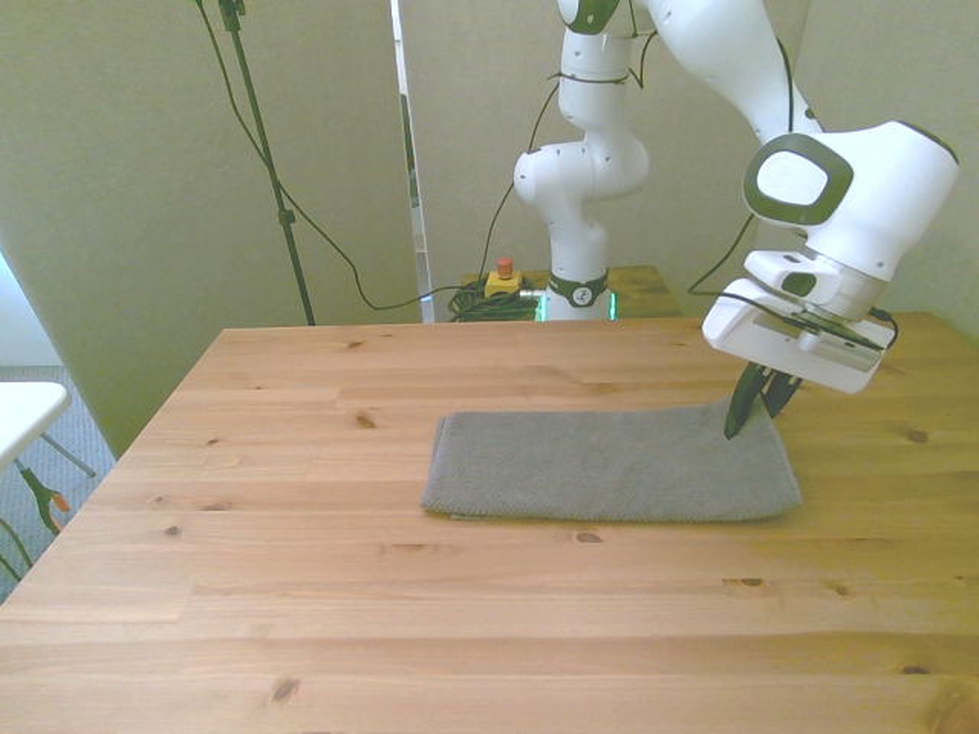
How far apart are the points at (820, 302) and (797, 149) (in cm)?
15.1
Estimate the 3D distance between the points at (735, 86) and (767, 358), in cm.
33.5
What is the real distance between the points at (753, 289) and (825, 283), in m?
0.065
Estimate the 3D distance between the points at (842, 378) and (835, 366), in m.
0.019
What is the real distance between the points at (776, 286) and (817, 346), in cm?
10.1
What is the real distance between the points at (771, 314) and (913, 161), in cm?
17.6
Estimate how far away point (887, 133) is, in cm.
55.5
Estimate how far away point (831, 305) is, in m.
0.590
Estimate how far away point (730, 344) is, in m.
0.627
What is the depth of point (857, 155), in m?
0.571
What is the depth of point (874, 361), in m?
0.650
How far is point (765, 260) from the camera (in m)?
0.603
